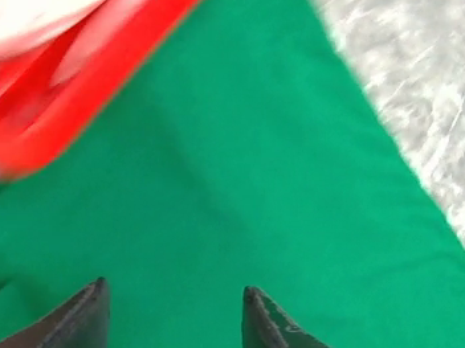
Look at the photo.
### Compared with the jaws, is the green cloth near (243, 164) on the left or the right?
Right

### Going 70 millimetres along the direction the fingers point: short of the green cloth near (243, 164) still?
Yes

